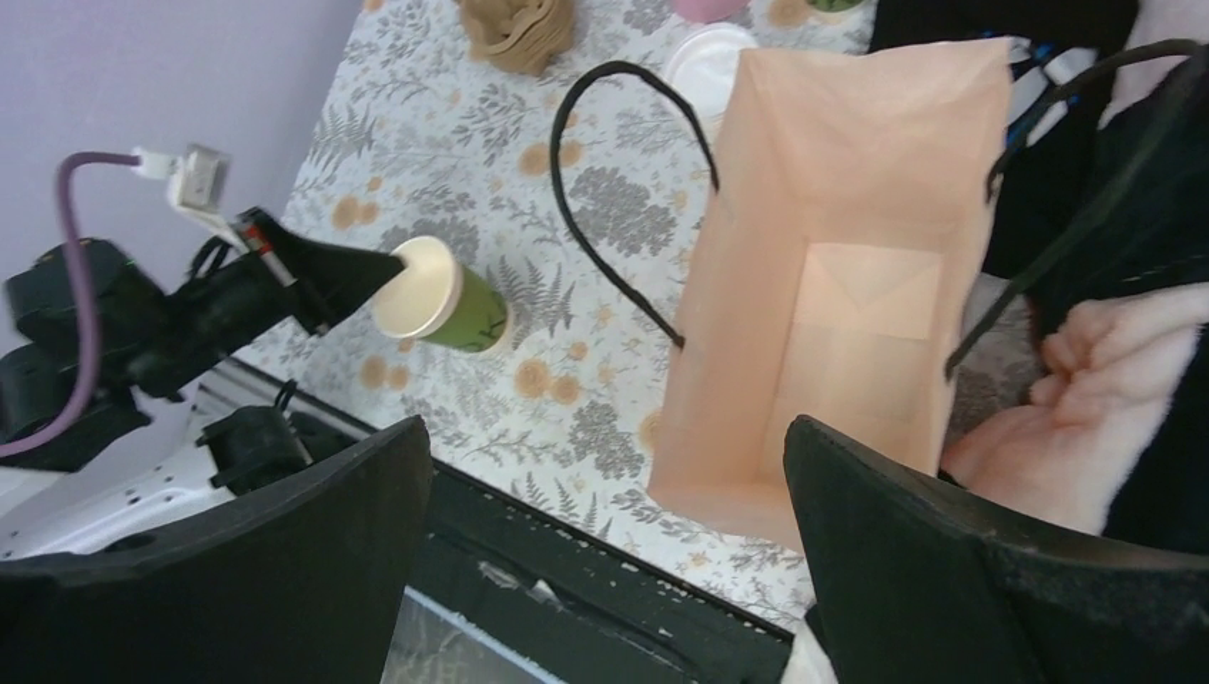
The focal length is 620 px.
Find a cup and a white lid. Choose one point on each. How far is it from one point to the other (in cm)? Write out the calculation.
Cup: at (438, 305), depth ~ 51.0 cm
White lid: at (703, 64), depth ~ 55.2 cm
Gap in the image plane ~ 31.5 cm
Depth gap = 55.2 - 51.0 = 4.2 cm
Distance = sqrt(gap in the image plane**2 + depth gap**2) = sqrt(31.5**2 + 4.2**2) = 31.8 cm
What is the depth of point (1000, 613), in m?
0.07
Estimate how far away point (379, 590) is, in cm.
11.4
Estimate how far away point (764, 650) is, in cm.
48.3
